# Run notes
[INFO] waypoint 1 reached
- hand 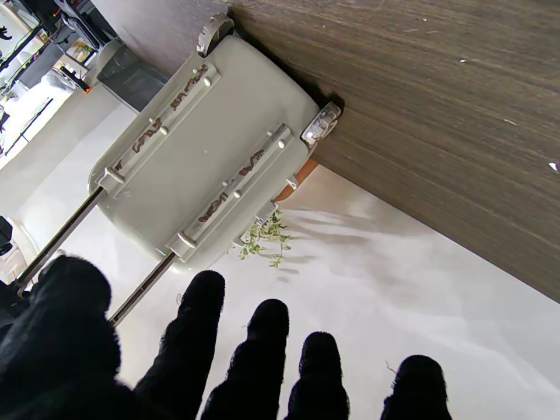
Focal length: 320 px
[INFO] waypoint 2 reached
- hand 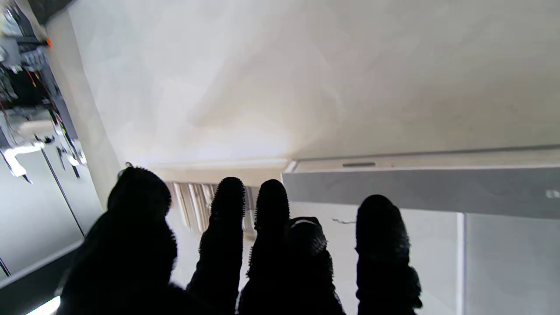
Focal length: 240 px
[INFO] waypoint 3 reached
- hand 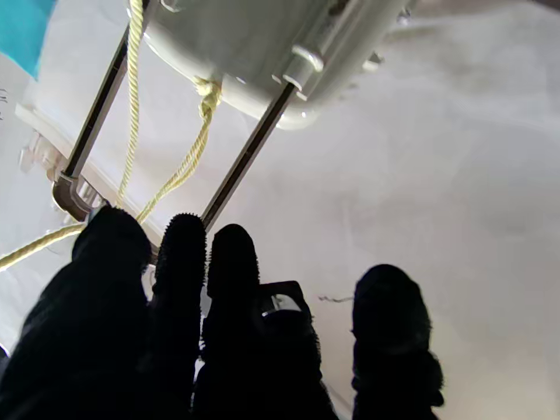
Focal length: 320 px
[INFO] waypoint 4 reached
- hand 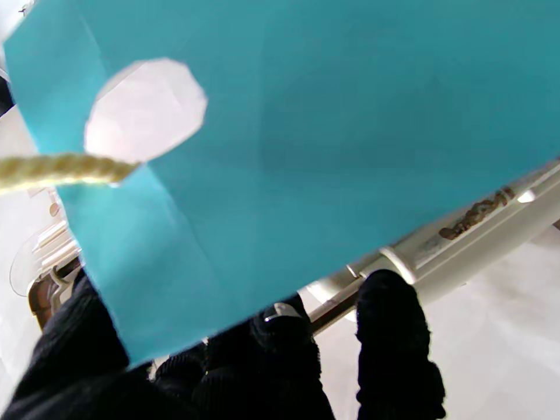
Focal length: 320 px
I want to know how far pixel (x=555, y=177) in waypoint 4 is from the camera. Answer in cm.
17.3 cm.
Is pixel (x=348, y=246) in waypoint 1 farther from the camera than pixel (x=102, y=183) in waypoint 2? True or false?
False.
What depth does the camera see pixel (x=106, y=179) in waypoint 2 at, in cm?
55.9 cm.
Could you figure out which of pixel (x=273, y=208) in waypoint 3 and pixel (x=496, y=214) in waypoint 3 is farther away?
Pixel (x=273, y=208) in waypoint 3.
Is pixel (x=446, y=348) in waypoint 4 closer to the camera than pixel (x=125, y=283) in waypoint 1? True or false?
True.
